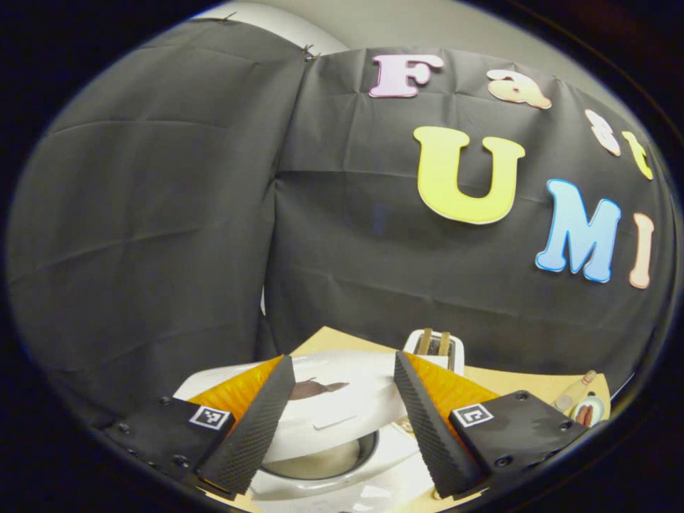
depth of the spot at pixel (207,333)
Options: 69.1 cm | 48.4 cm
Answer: 69.1 cm
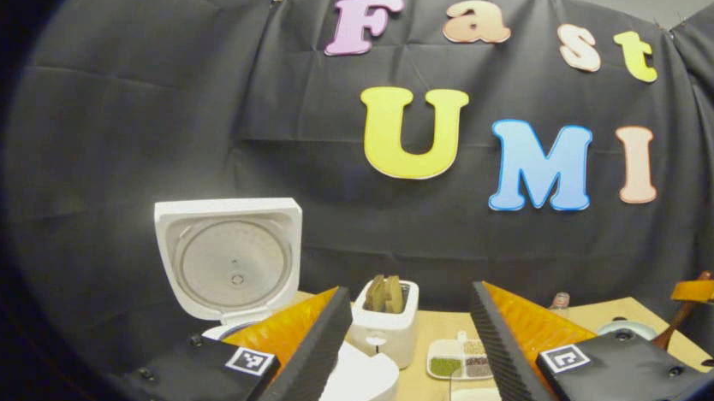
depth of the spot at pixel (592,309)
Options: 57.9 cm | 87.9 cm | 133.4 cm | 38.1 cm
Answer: 57.9 cm
